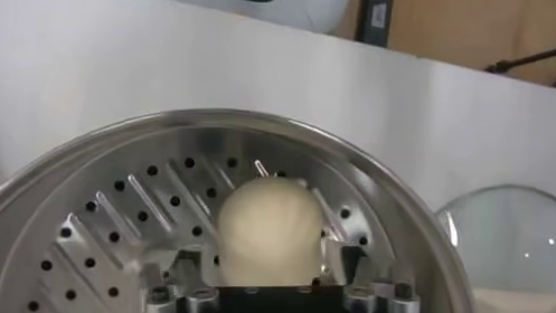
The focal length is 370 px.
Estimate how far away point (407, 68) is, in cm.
41.7
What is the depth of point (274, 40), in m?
0.395
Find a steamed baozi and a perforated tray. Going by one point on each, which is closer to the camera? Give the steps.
Steamed baozi: pixel (271, 229), depth: about 20.8 cm
Perforated tray: pixel (105, 246), depth: about 24.0 cm
Compare the depths: 20.8 < 24.0
Closer to the camera: steamed baozi
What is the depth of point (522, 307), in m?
0.386
